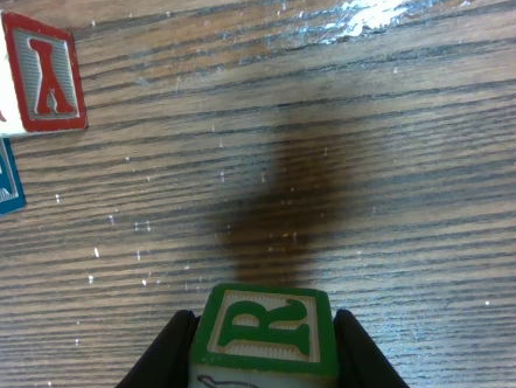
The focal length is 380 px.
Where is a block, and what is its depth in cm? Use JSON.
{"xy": [264, 362], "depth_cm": 7.4}
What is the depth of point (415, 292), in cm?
11.9
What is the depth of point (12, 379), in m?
0.15
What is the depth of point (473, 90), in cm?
10.5
